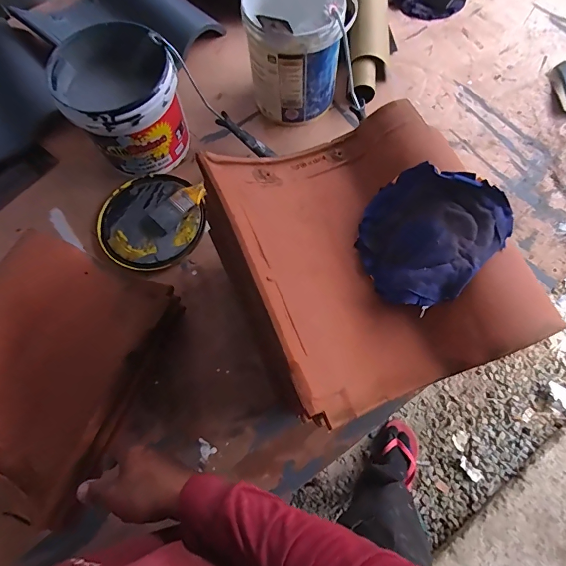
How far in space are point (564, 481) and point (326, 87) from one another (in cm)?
132.0

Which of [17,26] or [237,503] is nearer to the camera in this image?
[237,503]

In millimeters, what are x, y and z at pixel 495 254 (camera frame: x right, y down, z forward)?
(230, -31, 421)

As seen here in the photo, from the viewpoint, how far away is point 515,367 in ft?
4.515

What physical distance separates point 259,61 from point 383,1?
0.411 meters

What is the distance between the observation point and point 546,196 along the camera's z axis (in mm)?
721

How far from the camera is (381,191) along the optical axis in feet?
1.561

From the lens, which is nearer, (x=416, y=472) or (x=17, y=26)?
(x=17, y=26)

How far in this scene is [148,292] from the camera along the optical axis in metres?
0.587

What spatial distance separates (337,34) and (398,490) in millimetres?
864

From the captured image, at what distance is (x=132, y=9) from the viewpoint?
38.77 inches

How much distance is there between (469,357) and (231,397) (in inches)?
14.38

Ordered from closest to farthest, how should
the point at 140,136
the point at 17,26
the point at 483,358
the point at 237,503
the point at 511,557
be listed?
the point at 237,503, the point at 483,358, the point at 140,136, the point at 17,26, the point at 511,557

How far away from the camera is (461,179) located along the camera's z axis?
0.414 m

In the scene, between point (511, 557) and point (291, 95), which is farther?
point (511, 557)

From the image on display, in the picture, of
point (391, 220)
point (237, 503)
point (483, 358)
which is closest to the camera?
point (237, 503)

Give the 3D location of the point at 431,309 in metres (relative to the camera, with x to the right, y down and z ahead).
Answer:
(0.165, 0.029, 0.432)

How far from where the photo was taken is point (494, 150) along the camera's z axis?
0.759 metres

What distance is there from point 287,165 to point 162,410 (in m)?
0.417

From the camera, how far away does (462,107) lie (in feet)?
2.615

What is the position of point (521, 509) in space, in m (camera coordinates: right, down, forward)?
(0.708, 0.669, 1.158)

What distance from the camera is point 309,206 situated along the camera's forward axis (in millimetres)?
480

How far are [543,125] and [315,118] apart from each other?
0.456m
